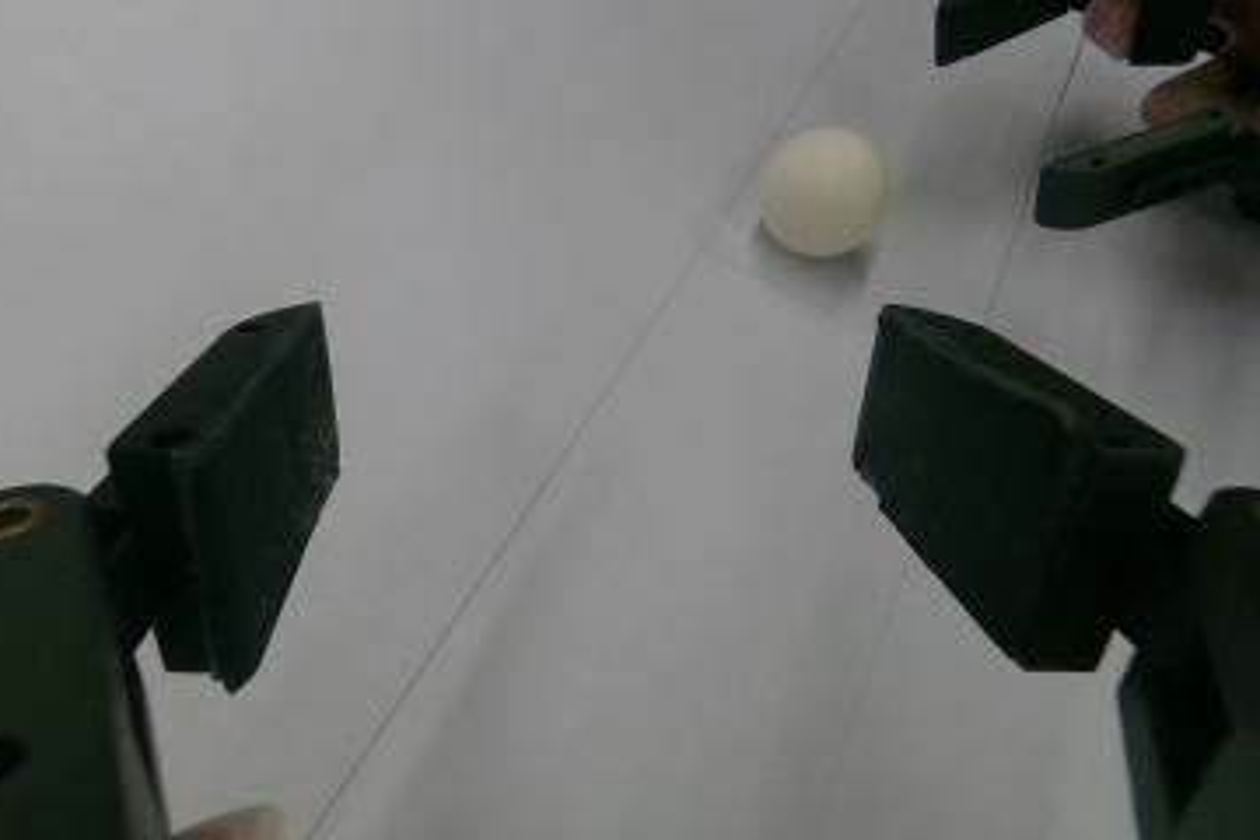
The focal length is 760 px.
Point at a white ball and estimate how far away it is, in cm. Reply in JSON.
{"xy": [824, 180], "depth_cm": 22.7}
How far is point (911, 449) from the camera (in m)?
0.10
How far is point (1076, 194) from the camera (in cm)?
20.2
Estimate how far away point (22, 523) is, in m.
0.07
